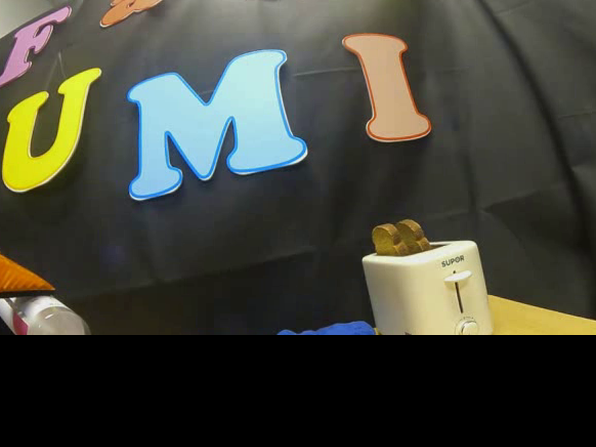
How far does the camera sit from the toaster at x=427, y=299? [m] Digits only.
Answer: 0.359
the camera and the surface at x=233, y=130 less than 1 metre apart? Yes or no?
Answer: Yes
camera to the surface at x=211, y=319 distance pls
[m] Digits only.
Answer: 0.587
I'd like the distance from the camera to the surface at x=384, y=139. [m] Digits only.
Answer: 0.717
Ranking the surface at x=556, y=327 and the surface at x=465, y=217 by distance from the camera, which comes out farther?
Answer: surface at x=465, y=217
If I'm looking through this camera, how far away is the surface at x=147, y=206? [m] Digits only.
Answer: 0.651
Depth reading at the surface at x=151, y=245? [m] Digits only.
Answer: 0.626
